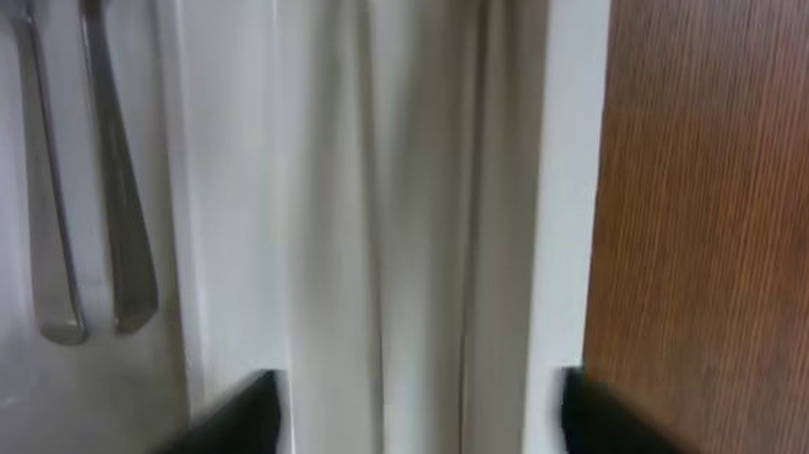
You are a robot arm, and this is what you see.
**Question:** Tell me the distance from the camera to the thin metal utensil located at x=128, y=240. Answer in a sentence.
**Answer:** Relative to the camera, the thin metal utensil located at x=128, y=240 sits at a depth of 175 mm.

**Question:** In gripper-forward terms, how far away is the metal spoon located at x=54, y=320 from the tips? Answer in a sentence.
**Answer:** Moving straight along its axis, the tool tip reaches the level of the metal spoon located at x=54, y=320 after 75 mm.

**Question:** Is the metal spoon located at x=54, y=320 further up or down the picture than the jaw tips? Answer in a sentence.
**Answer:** In the picture, the metal spoon located at x=54, y=320 appears further up.

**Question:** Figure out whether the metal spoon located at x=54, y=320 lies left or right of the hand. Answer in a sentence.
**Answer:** To bring the tool in line with the metal spoon located at x=54, y=320, nudge it left.

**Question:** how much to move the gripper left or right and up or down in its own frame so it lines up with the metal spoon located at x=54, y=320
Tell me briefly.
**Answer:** Go 143 mm left and 40 mm down.

